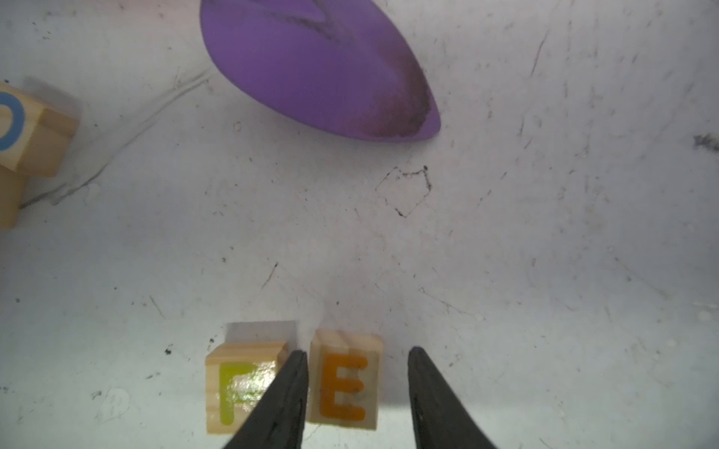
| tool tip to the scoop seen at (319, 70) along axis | 4.8 cm. |
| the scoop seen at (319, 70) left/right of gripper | Left. |
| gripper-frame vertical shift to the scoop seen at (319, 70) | 9.3 cm up. |
